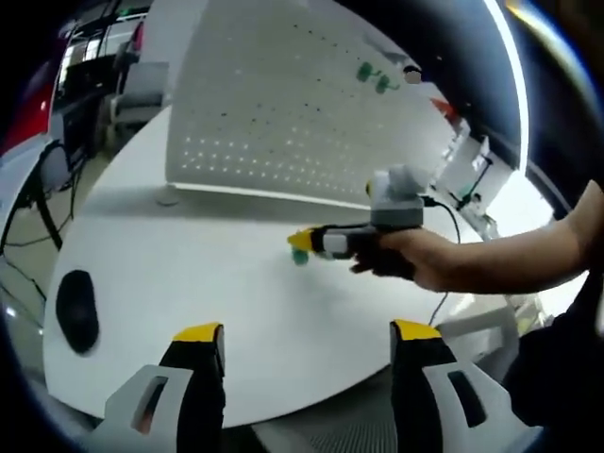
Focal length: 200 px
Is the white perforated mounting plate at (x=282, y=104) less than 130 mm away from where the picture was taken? No.
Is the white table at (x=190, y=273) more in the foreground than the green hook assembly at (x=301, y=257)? Yes.
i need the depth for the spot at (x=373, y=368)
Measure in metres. Close to 0.222 m.
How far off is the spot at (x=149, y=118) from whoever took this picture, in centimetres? Depth: 122.4 cm.
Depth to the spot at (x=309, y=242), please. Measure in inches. Somewhere near 10.5 in.
